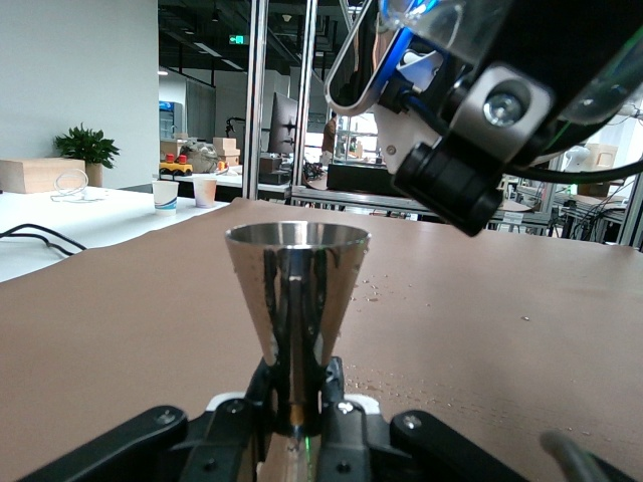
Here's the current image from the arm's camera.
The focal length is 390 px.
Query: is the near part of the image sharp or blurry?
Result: The near part looks sharp, with clear edges and reflections.
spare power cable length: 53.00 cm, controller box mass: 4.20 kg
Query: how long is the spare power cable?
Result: 53.00 cm
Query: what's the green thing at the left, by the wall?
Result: It's a leafy plant in a pot.
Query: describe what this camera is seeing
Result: A black gripper holds a shiny metal jigger-like cup over a brown-covered table, with part of a robot arm at upper right and a workshop or office behind.
Query: which one closer to camera, point (416, 40) or the steel cup @ (295, 290)?
Result: steel cup @ (295, 290)
